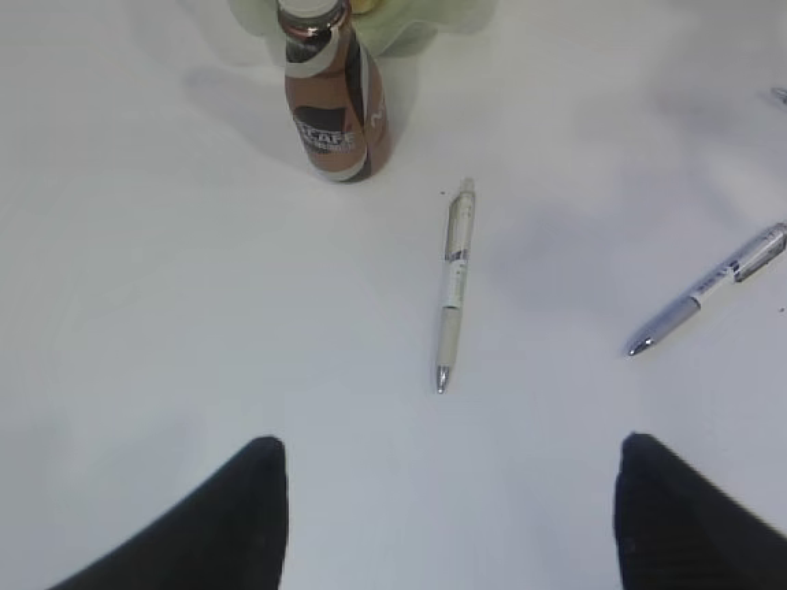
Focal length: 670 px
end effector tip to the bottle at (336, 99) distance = 300 millimetres
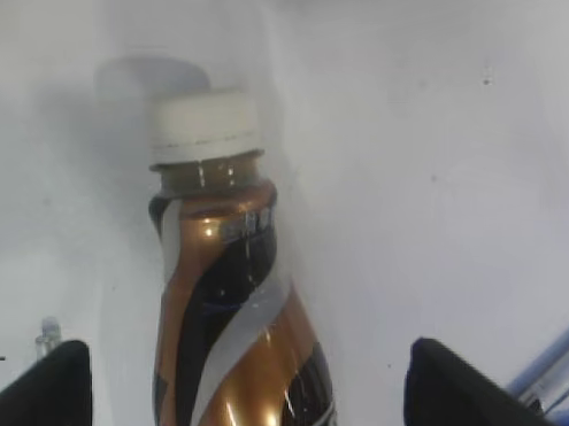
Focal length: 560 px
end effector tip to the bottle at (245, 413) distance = 36 millimetres
